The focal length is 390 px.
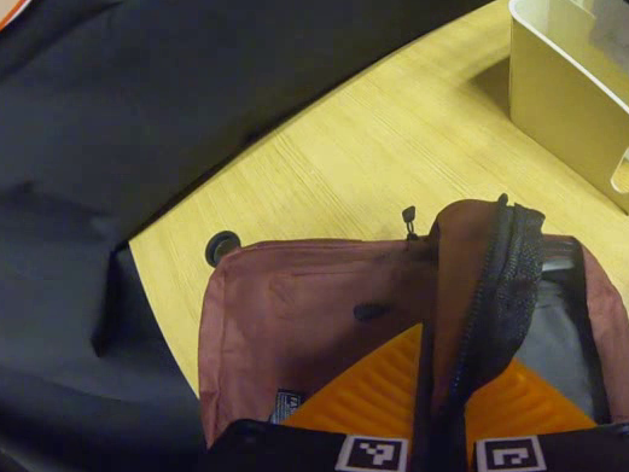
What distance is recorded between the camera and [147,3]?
0.277 m

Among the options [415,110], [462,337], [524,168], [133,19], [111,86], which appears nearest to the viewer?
[462,337]

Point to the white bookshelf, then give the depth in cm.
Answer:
(575, 95), 29.6 cm

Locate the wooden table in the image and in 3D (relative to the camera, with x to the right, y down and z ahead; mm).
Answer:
(382, 138), at (89, -151, 504)

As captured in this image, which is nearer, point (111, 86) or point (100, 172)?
point (111, 86)

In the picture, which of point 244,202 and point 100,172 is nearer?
point 100,172

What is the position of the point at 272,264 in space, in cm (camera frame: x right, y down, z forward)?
(-4.2, 3.2, 37.4)

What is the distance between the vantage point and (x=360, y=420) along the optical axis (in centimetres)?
9.1

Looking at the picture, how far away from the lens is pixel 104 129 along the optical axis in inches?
15.35

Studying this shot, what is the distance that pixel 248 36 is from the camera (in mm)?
364

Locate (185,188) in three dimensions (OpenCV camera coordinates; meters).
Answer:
(-0.210, -0.076, 0.593)

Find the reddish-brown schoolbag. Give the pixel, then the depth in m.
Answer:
[285, 319], 0.358 m

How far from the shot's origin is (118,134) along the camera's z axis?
1.332ft

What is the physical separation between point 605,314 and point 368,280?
22.8 centimetres

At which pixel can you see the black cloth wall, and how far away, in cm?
(201, 17), 31.7 cm

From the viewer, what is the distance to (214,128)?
47.1cm

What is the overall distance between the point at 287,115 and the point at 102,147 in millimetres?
295

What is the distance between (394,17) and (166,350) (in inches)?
24.47

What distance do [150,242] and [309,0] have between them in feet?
1.471

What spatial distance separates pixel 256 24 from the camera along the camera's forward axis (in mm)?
353

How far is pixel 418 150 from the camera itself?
0.477m
